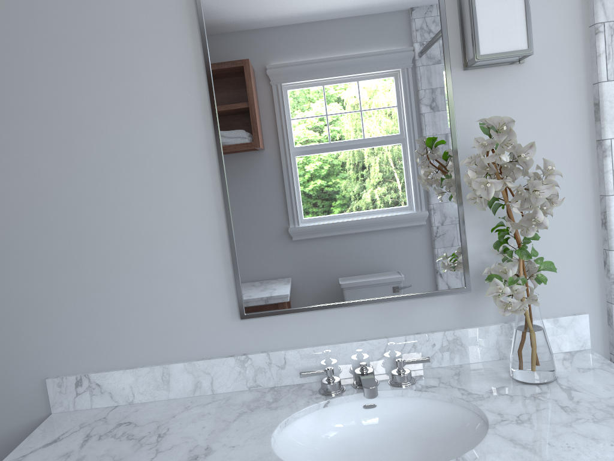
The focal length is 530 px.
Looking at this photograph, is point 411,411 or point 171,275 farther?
point 171,275

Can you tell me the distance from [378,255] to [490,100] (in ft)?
1.83

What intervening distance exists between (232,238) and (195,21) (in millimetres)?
632

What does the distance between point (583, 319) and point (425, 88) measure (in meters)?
0.84

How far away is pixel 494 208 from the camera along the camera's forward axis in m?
1.41

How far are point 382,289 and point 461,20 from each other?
808mm

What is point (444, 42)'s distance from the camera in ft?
4.93

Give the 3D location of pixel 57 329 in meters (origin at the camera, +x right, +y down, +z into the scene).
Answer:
(-0.76, 0.30, 1.62)

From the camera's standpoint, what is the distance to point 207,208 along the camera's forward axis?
1582 mm

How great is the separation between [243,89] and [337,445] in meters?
1.03

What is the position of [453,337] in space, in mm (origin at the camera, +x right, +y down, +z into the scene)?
(441, 323, 1606)

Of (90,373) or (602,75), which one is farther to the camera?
(90,373)

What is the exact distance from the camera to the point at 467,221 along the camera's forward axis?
5.21 feet

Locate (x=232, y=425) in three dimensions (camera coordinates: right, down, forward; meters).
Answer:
(-0.20, 0.51, 1.40)

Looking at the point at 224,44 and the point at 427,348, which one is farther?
the point at 427,348

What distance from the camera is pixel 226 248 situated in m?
1.59

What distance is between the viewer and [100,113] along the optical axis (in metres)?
1.55

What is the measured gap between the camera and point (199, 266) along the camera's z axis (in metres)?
1.60

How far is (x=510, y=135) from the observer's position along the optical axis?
3.86 feet

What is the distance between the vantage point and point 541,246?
1597 mm

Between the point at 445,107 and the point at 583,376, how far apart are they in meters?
0.83
